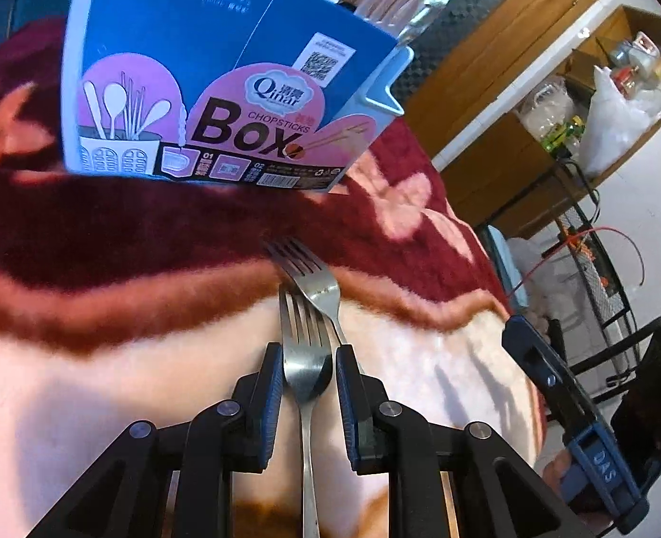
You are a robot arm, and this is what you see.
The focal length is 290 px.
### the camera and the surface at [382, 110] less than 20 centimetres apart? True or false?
True

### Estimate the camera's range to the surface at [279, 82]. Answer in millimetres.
104 millimetres

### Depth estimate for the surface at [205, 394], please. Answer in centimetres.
9.5 centimetres

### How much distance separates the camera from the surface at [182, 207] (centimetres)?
13.0 centimetres

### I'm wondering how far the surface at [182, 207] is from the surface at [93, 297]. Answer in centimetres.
6.4 centimetres

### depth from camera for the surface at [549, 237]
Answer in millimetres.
645 millimetres

